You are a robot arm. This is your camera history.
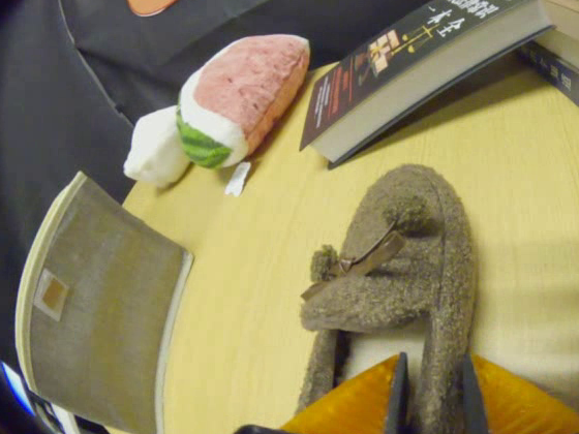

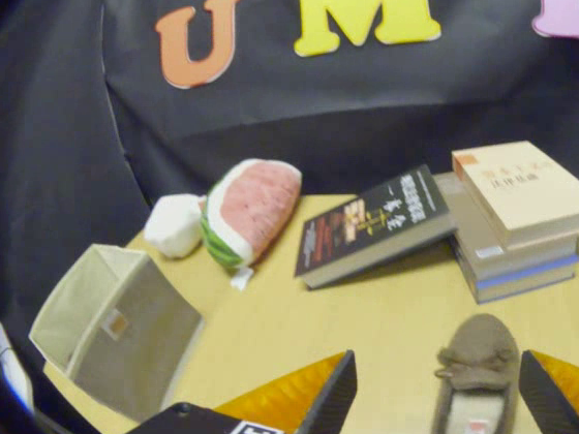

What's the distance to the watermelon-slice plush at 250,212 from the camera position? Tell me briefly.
63.7 cm, roughly.
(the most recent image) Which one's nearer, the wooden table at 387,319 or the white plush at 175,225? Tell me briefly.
Looks like the wooden table.
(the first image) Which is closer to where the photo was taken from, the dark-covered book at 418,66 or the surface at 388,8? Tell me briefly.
Pretty sure it's the dark-covered book at 418,66.
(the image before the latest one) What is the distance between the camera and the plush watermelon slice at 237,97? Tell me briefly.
Looks like 40.8 cm.
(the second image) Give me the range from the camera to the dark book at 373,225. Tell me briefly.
Estimated at 49.6 cm.
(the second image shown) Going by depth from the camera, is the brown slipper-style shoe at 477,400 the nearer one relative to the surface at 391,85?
Yes
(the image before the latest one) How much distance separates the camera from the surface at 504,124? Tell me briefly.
About 24.5 cm from the camera.
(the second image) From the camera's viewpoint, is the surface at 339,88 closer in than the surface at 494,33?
No
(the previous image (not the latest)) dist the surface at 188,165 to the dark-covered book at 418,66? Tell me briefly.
Straight line: 49.3 cm.
